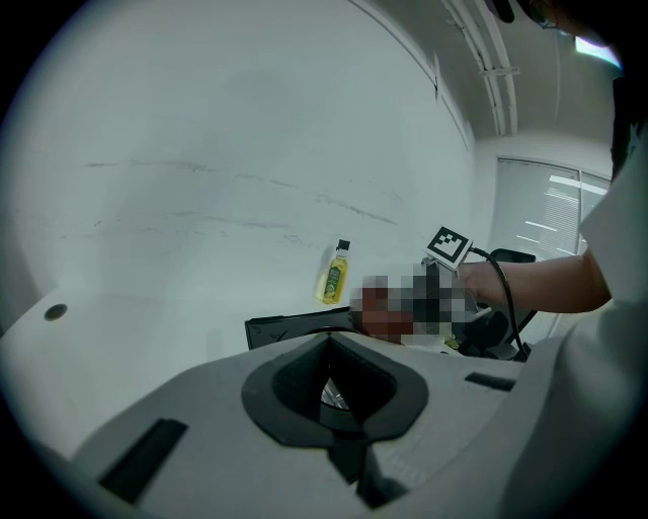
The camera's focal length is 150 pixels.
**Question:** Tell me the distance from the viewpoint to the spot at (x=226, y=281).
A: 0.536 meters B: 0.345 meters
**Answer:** B

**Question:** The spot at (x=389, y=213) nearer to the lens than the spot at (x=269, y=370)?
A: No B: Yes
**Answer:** A

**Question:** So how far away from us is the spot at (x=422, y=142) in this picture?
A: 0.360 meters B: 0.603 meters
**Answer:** B

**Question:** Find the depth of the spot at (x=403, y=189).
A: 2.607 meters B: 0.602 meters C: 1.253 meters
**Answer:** B

